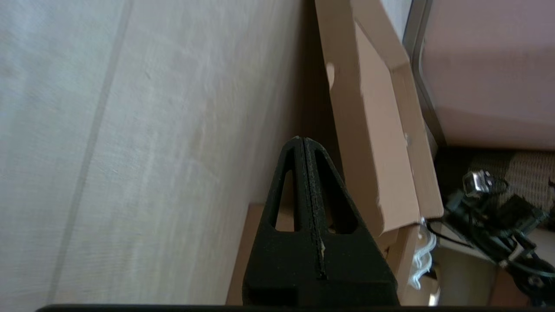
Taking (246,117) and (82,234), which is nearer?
(82,234)

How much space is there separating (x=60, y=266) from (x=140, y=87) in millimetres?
121

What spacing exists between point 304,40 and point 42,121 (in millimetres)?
286

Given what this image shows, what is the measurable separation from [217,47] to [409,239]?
0.40 m

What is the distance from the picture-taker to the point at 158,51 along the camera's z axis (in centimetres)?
19.9

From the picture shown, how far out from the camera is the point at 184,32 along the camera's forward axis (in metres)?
0.21

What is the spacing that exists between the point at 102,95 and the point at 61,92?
0.02 m

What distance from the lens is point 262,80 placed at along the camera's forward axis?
11.61 inches

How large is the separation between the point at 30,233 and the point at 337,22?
30.0cm

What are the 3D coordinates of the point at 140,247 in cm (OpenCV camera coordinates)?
(-10.1, 6.5, 20.8)

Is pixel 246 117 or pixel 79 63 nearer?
pixel 79 63

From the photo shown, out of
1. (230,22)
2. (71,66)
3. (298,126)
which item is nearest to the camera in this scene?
(71,66)

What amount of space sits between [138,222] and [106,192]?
34 mm

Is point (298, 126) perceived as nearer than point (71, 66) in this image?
No

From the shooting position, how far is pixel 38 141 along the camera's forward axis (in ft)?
0.49

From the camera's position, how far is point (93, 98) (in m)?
0.17

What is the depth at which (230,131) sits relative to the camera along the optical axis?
0.878ft

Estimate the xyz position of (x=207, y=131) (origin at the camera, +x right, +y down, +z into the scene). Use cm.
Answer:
(-6.0, -2.4, 24.4)

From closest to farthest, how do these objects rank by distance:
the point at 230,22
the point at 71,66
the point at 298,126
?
the point at 71,66 < the point at 230,22 < the point at 298,126

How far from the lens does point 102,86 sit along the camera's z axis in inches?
6.79

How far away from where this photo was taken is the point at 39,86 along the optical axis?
14.8cm

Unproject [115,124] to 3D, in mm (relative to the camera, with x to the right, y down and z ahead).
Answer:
(-104, -23, 182)

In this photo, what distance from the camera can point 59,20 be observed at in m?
0.15
